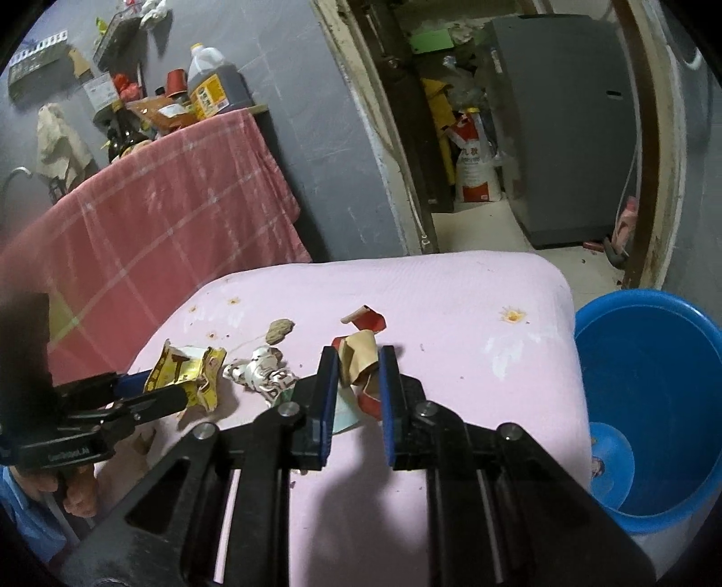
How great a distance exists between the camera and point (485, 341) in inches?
5.75

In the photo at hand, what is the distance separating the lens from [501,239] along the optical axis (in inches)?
41.08

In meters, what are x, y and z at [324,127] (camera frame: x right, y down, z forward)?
(-0.069, -0.350, 0.535)

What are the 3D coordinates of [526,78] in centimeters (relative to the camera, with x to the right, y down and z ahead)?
(50.6, -62.0, 52.7)

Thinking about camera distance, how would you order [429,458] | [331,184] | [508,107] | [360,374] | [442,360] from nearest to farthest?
[429,458]
[360,374]
[442,360]
[331,184]
[508,107]

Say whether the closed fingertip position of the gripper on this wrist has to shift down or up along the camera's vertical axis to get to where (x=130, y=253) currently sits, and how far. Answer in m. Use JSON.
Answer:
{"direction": "up", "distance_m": 0.085}

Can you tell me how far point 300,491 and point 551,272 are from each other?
227 millimetres

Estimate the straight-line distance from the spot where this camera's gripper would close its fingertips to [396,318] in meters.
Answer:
0.071

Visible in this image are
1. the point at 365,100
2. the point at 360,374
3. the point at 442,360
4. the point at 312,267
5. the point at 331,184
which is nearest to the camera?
the point at 360,374

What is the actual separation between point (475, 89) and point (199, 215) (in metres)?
1.394

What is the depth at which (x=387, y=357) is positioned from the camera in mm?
110

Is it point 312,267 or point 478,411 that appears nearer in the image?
point 478,411

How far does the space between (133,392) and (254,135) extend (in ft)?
1.736

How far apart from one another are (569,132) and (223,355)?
3.365 feet

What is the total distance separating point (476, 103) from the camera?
111.3 centimetres

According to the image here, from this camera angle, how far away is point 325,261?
0.787 m

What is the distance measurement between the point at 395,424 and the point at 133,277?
1.328 feet

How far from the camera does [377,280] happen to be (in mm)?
241

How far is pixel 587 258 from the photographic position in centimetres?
76.4

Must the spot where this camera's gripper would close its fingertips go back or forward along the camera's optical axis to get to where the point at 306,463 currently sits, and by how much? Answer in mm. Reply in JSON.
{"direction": "back", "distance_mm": 65}

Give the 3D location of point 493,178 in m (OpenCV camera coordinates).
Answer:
(0.728, -0.575, 1.257)

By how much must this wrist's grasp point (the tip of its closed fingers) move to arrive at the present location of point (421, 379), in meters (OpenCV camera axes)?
(0.035, 0.014, 0.015)

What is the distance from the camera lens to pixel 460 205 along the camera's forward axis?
1399 millimetres

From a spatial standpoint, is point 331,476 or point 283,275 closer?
point 331,476

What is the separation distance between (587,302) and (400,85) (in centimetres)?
118.2

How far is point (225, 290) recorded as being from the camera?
0.319m

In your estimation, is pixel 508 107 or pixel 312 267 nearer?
pixel 312 267
